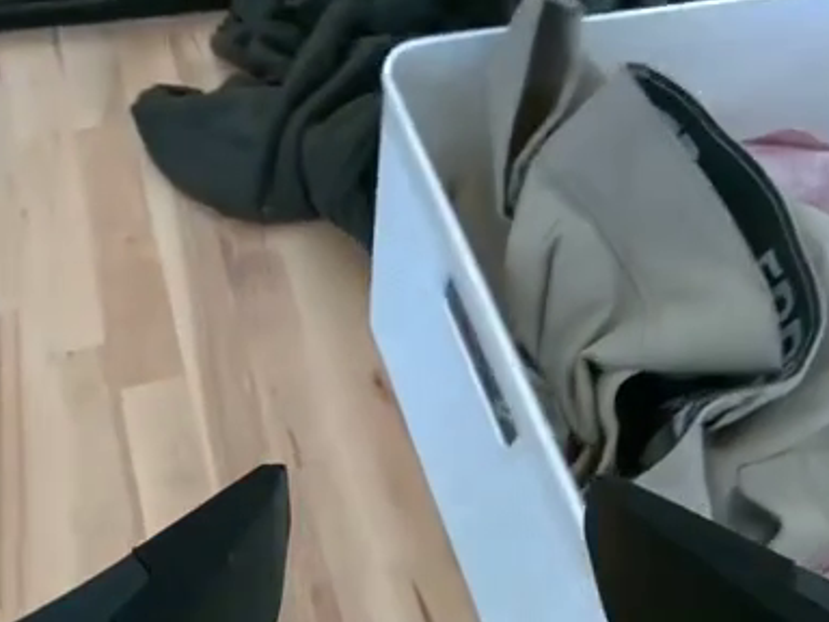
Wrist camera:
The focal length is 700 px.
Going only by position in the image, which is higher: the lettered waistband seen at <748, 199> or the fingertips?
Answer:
the lettered waistband seen at <748, 199>
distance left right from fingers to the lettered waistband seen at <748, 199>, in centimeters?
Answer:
right: 13.3 centimeters
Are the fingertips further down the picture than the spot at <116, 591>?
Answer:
no
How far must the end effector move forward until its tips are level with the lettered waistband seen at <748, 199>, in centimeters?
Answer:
approximately 18.3 centimeters
